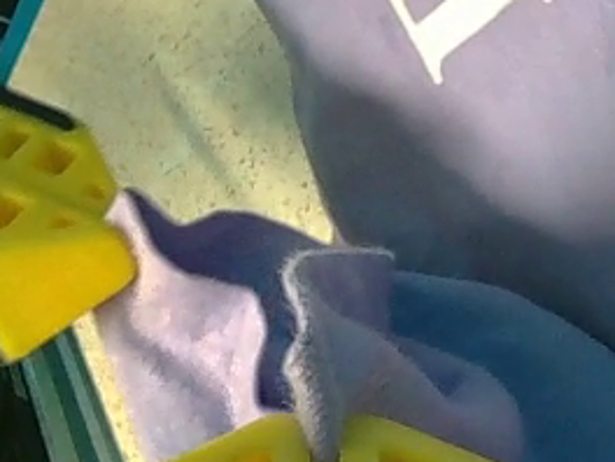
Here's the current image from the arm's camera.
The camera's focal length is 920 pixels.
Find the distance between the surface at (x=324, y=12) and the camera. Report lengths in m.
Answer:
0.246 m.
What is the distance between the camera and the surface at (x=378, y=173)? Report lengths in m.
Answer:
Estimated at 0.250 m.
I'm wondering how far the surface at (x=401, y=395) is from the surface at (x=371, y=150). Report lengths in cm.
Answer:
Estimated: 15.1 cm.
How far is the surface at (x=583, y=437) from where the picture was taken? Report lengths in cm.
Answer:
Maybe 15.7 cm.
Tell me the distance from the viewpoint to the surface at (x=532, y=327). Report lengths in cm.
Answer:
Close to 17.8 cm.
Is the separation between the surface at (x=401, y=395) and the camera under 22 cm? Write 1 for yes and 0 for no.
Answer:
1
